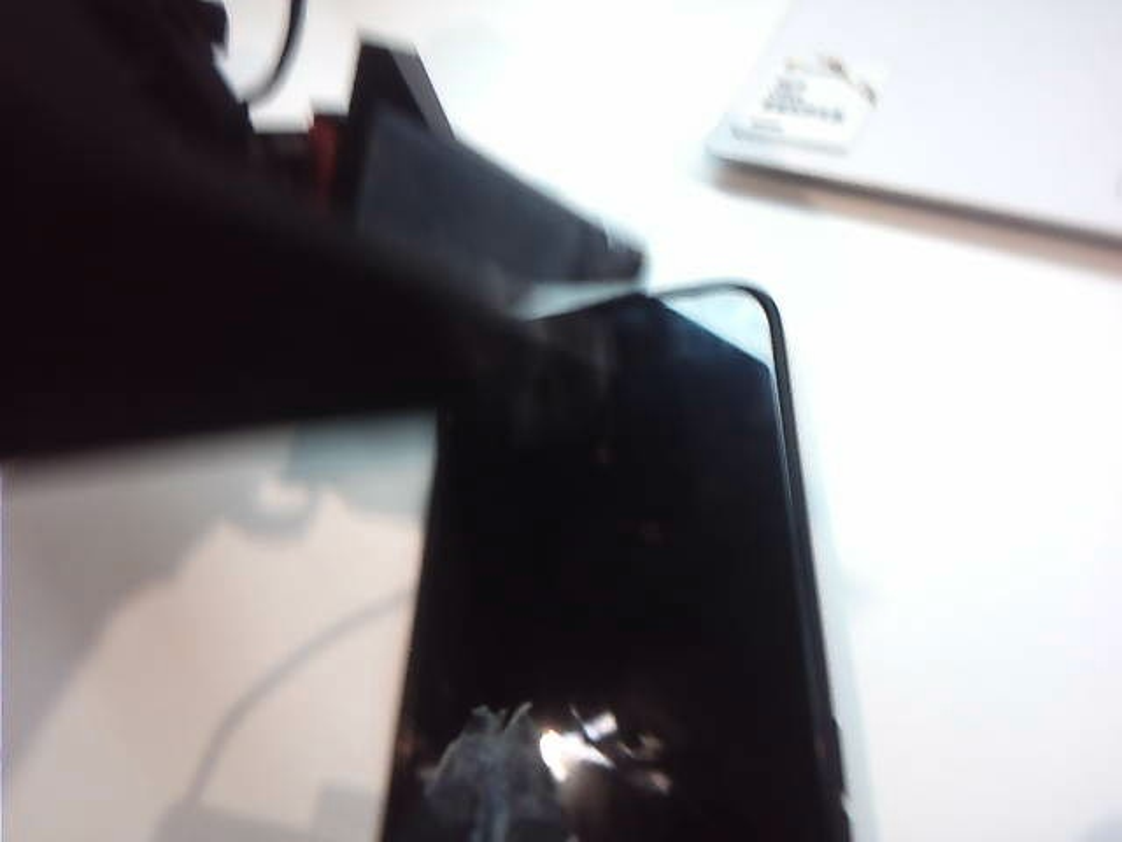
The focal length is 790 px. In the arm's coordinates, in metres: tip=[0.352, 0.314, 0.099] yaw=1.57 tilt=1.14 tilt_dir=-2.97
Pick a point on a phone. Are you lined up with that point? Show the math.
Phone: pixel (617, 674)
Spot straight below the gripper: (624, 788)
Offset right in the picture ≈ 0.000 m
Offset up in the picture ≈ 0.019 m
Picture right, in the arm's axes = (cos(yaw), sin(yaw)) = (cos(1.57), sin(1.57)) = (0.001, 1.000)
Picture up, in the arm's axes = (-sin(yaw), cos(yaw)) = (-1.000, 0.001)
Move = offset right × picture right + offset up × picture up = 0.000 × (0.001, 1.000) + 0.019 × (-1.000, 0.001) = (-0.019, 0.000) m
Target = tip + move = (0.352, 0.314) + (-0.019, 0.000) = (0.333, 0.314) m
Length of the move = √((-0.019)² + 0.000²) = 0.019 m
Lined up (within 0.02 m)? 0.019 < 0.02, so yes
